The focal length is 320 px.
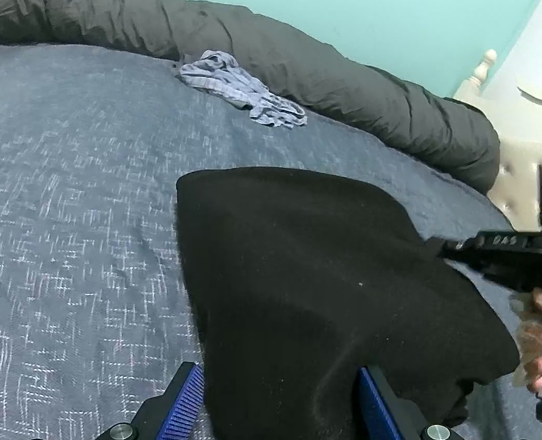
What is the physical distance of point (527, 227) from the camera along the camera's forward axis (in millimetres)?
793

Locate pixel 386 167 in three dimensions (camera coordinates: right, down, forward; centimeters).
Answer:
(25.6, -12.6, 67.3)

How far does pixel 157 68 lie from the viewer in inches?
21.41

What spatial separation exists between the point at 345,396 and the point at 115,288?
0.458 feet

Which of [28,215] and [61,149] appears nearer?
[28,215]

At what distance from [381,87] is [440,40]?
555mm

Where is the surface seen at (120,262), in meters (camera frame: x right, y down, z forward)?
(-0.096, 0.024, 0.184)

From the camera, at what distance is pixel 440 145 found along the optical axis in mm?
836

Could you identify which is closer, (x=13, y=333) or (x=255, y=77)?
(x=13, y=333)

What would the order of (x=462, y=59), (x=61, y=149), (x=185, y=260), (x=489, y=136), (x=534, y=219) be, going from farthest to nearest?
(x=462, y=59)
(x=489, y=136)
(x=534, y=219)
(x=61, y=149)
(x=185, y=260)

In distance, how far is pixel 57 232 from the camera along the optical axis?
0.178m

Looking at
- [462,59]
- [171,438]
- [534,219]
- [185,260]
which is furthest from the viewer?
[462,59]

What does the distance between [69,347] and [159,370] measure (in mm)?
51

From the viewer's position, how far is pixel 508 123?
91.5 centimetres

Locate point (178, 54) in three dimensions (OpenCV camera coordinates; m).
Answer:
(-0.194, -0.361, 0.589)

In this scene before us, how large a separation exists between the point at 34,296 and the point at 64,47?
60.6 centimetres

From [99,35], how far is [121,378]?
0.670 m

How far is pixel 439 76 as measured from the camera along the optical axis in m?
1.099

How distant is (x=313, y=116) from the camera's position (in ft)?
2.347

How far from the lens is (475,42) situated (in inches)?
38.84

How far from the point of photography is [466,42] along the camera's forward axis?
0.989 m

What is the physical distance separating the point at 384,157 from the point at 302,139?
0.922ft

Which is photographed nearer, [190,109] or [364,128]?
[190,109]
